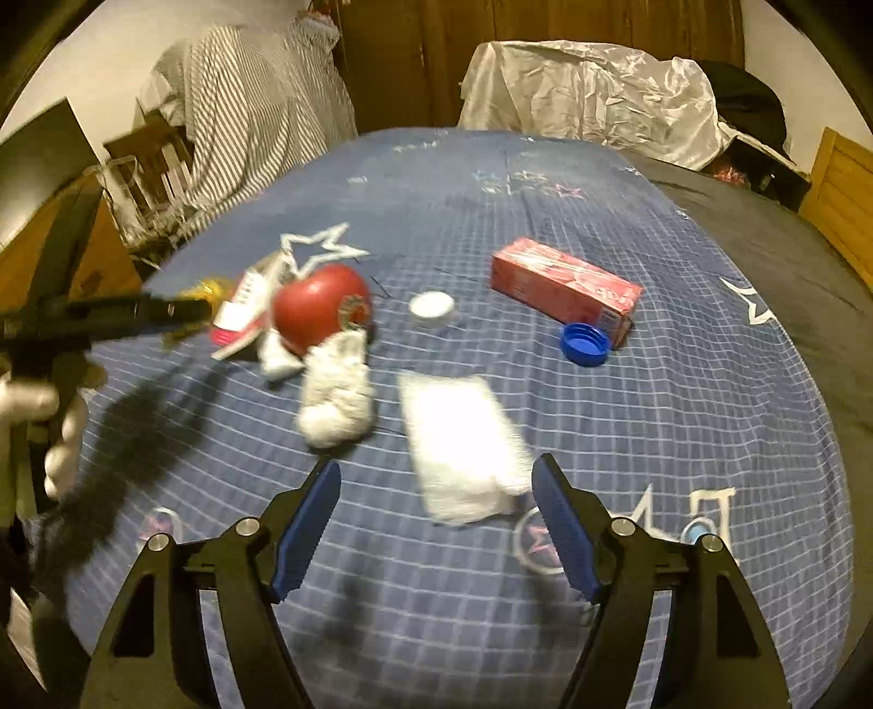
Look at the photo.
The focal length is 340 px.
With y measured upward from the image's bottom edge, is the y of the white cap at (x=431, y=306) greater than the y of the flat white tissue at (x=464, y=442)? Yes.
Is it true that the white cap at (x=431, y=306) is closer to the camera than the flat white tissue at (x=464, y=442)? No.
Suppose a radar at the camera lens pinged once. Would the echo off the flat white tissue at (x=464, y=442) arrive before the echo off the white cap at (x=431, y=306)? Yes.
